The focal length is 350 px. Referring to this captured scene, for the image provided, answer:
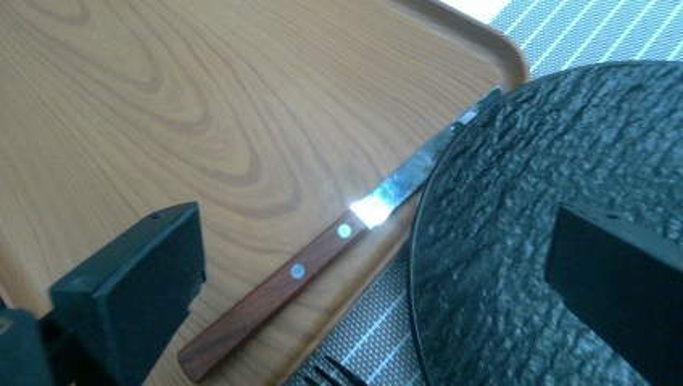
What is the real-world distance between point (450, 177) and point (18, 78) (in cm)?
27.6

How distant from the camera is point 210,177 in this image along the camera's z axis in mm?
186

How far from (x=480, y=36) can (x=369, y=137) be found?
8.6 centimetres

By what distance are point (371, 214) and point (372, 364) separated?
0.065m

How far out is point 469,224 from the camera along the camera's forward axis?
14.8cm

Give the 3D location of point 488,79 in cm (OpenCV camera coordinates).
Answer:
(8.1, -6.2, 18.9)

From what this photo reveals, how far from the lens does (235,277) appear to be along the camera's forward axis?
0.541 ft

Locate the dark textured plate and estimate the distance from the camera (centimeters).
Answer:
(524, 242), 14.7 centimeters

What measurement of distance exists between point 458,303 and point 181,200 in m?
0.143

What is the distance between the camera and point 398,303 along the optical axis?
0.513ft

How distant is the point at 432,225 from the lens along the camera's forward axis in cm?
14.5

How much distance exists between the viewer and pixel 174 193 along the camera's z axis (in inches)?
7.27

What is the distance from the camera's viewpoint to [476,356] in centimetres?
13.0

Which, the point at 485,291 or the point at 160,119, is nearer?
the point at 485,291

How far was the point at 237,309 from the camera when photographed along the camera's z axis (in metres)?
0.149

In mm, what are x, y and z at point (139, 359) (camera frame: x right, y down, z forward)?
(-38, 32, 66)

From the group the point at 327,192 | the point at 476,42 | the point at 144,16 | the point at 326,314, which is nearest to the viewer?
the point at 326,314

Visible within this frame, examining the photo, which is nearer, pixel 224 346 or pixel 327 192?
pixel 224 346
